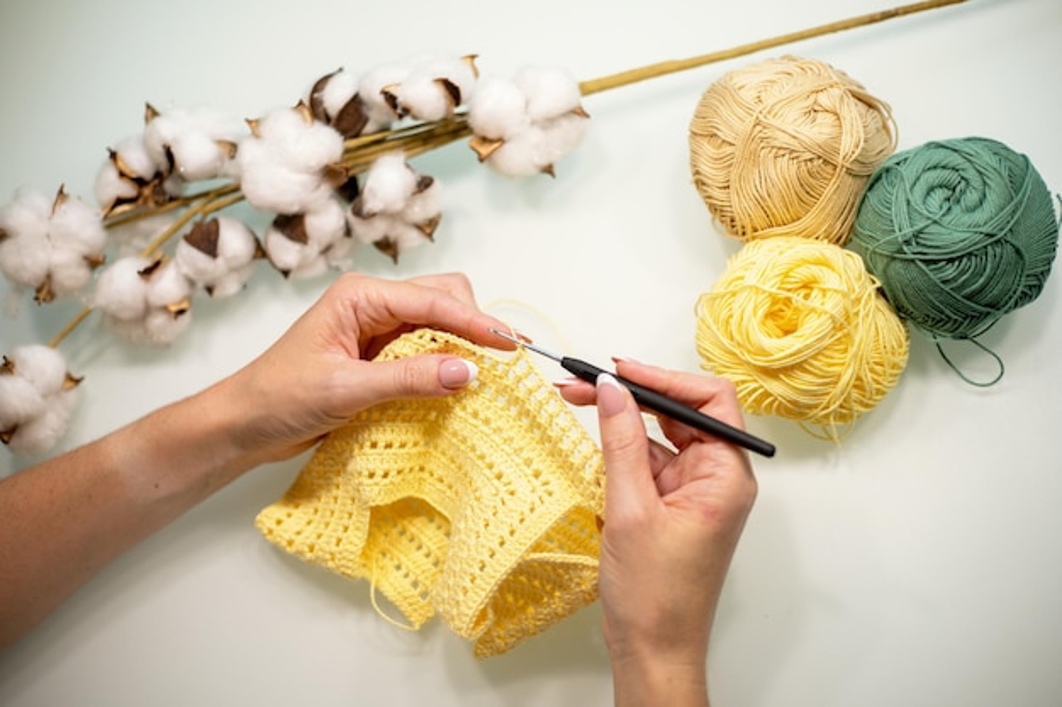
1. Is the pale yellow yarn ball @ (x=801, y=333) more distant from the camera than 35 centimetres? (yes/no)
yes
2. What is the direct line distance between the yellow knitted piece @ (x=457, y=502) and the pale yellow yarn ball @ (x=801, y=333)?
About 22.9 centimetres, straight-line.
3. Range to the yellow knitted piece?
Depth: 75.8 centimetres.
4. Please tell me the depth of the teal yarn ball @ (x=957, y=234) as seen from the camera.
Estimated at 72.9 centimetres.
